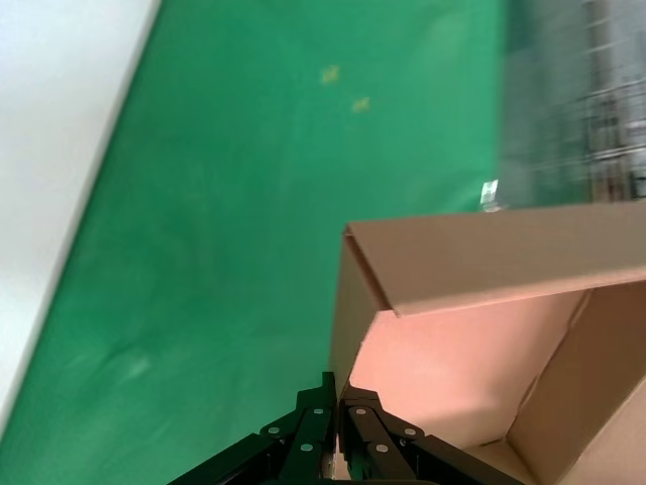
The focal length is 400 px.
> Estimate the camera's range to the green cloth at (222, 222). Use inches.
11.8 in.
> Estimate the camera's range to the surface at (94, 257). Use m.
0.232 m.
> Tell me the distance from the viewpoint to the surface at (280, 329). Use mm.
332 mm.
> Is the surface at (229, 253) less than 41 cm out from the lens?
Yes.
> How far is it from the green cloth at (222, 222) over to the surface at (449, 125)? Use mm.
455 mm.
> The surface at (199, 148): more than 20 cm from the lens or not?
Yes.
